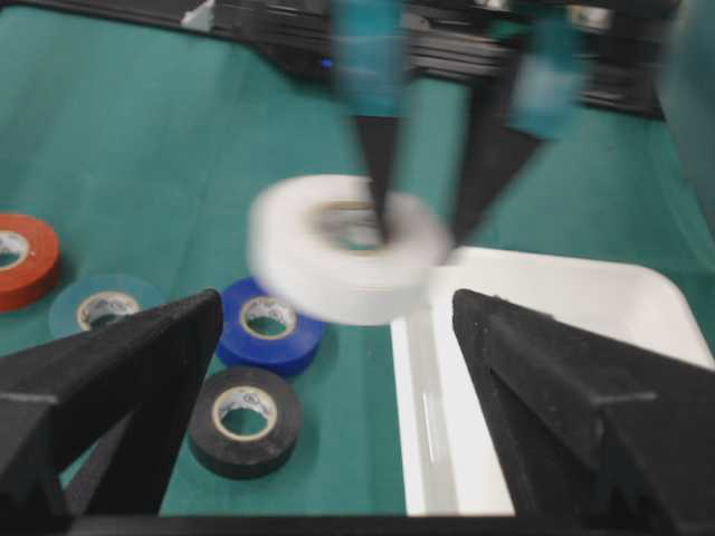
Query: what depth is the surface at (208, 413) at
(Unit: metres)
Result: The surface at (208, 413) has a depth from the camera of 0.407 m.
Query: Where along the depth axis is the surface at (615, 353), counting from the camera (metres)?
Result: The surface at (615, 353) sits 0.105 m from the camera.
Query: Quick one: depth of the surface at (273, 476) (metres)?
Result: The surface at (273, 476) has a depth from the camera of 0.408 m.
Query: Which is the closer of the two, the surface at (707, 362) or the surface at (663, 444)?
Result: Looking at the surface at (707, 362) and the surface at (663, 444), the camera sits closer to the surface at (663, 444).
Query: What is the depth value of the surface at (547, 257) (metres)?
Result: The surface at (547, 257) sits 0.517 m from the camera.
